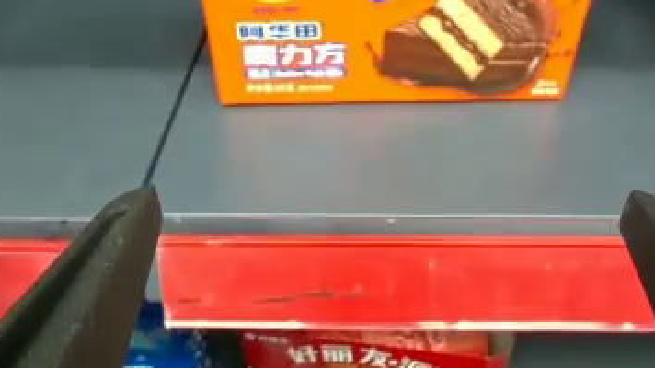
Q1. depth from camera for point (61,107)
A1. Point (61,107) sits about 327mm away.

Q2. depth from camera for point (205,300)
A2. Point (205,300) sits about 263mm away.

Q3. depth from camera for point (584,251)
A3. Point (584,251) sits about 242mm away.

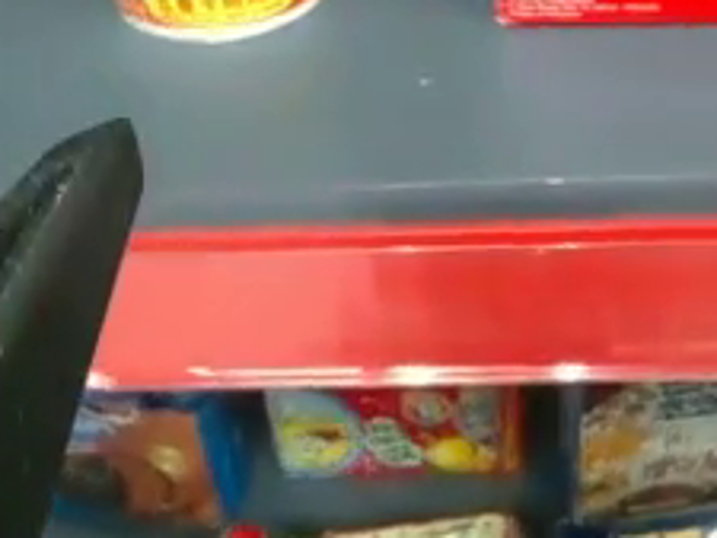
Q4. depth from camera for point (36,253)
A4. Point (36,253) sits about 104mm away.

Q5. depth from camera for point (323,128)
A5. Point (323,128) sits about 259mm away.

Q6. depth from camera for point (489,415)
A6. Point (489,415) sits about 571mm away.

